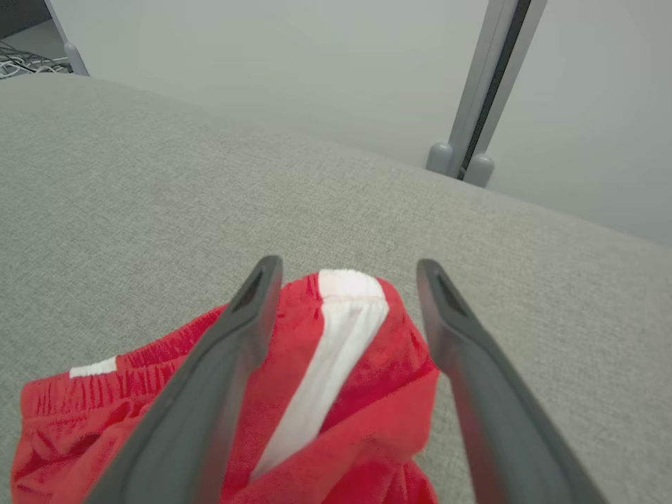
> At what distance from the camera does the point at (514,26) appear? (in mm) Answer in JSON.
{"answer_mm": 435}
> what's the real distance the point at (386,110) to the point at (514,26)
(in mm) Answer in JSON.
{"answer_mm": 221}
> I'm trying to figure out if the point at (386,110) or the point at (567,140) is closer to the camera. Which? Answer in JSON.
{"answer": "point at (567,140)"}
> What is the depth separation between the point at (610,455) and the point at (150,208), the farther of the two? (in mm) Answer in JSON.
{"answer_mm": 104}
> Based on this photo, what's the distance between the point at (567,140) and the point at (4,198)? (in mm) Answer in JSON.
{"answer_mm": 648}
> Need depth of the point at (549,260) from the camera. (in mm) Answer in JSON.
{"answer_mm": 250}
